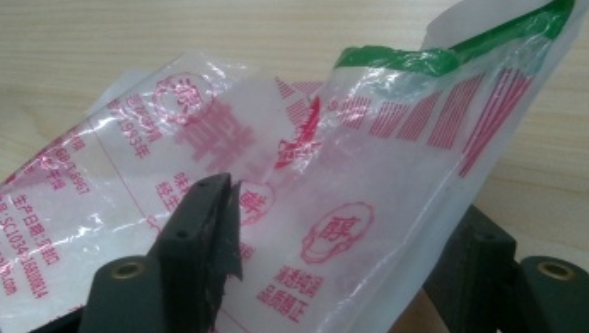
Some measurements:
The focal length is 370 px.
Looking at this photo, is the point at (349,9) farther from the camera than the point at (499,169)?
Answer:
yes
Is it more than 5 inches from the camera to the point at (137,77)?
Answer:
yes
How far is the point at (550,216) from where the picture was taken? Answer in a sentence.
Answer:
The point at (550,216) is at a depth of 4.8 inches.
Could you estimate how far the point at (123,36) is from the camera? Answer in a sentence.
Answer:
From the viewpoint of this photo, the point at (123,36) is 9.7 inches away.
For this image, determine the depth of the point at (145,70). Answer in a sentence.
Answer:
In this image, the depth of the point at (145,70) is roughly 8.5 inches.
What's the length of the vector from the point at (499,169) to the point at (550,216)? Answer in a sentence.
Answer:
The actual distance between the point at (499,169) and the point at (550,216) is close to 0.9 inches.
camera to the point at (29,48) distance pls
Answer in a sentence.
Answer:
The point at (29,48) has a depth from the camera of 10.6 inches.
